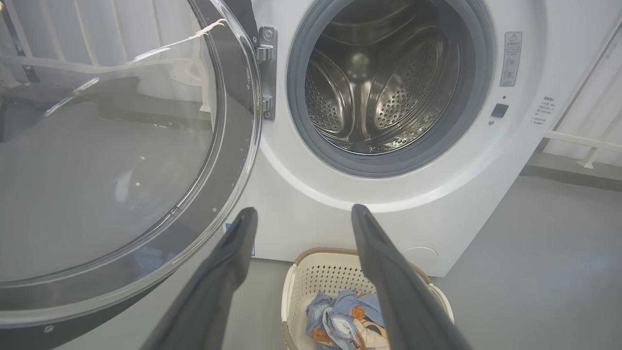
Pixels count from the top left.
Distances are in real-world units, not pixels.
Kindly provide the distance between pixel [481, 52] and pixel [460, 215]. -> around 31.1 cm
Find the depth of pixel [459, 149]. -> around 43.2 cm
what depth is pixel [332, 313] at -> around 43.5 cm
Estimate depth: pixel [149, 310]. -> around 47.2 cm
From where this photo was taken, how far away is pixel [291, 212]? -> around 49.9 cm
does pixel [481, 52] sit further than 50 cm away from the lens -> nope
Less than 31 cm between the lens and pixel [526, 274]? -> nope
